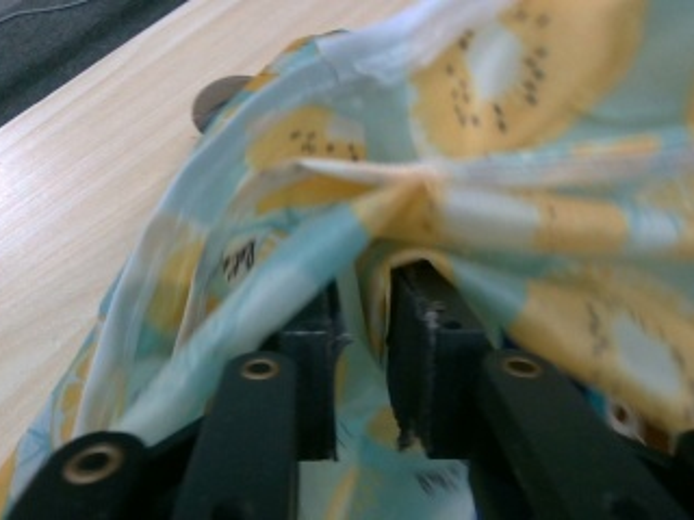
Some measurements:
**How far does the camera sit from the spot at pixel x=146, y=46?**
I'd estimate 0.270 m.

**What is the distance between the camera and the spot at pixel x=3, y=404?**
Roughly 0.185 m.

**Which one is deeper in the image, the spot at pixel x=18, y=330 or the spot at pixel x=98, y=187?**
The spot at pixel x=98, y=187, it's more distant.

**The spot at pixel x=144, y=55 further away than the spot at pixel x=118, y=209?**
yes

**What distance separates the spot at pixel x=120, y=133 from the camera?**
I'd estimate 0.243 m.

